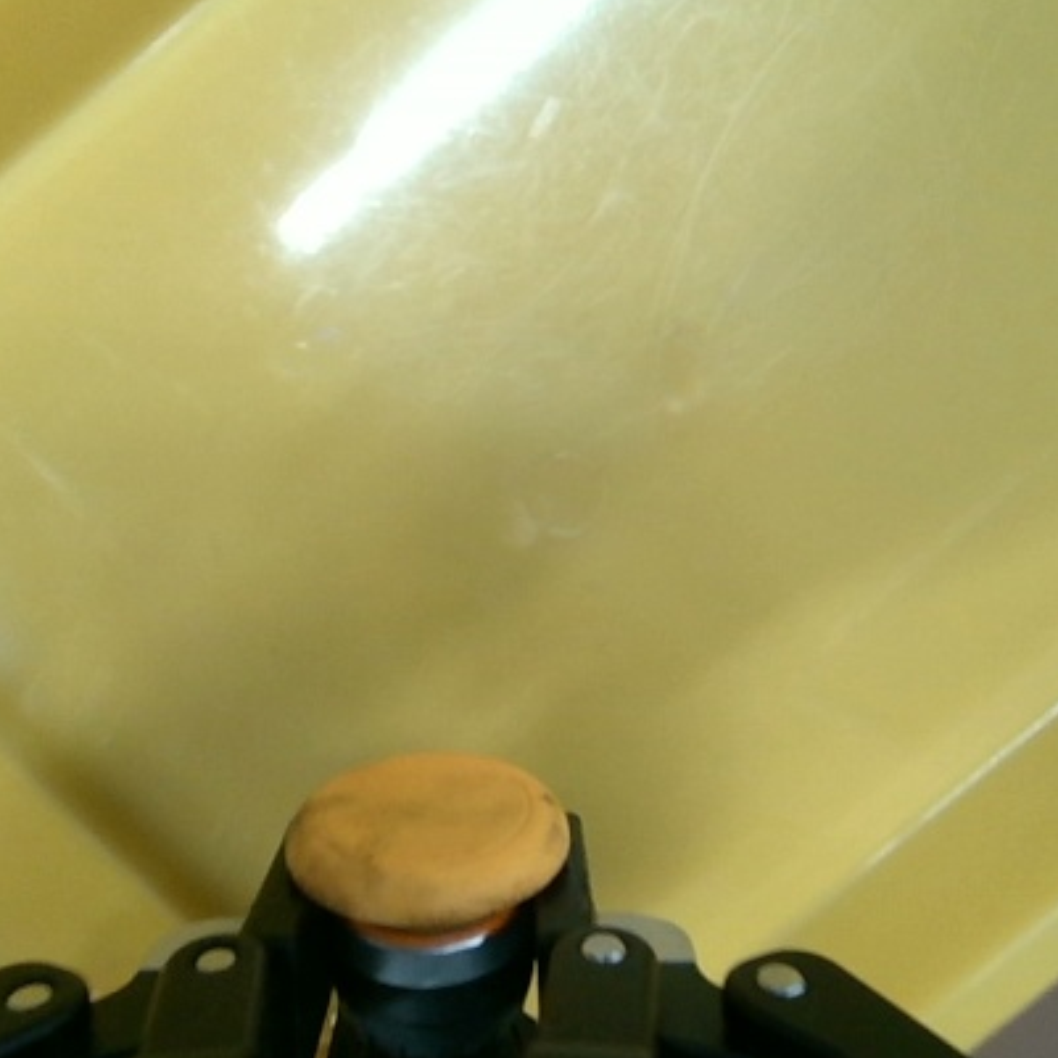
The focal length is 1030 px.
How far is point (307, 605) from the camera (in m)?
0.194
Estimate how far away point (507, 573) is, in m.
0.197
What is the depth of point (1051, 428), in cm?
20.6
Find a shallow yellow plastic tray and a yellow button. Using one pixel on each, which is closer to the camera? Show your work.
Shallow yellow plastic tray: at (703, 339), depth ≈ 19.3 cm
Yellow button: at (410, 840), depth ≈ 13.2 cm
Comparison: 13.2 < 19.3
Closer to the camera: yellow button
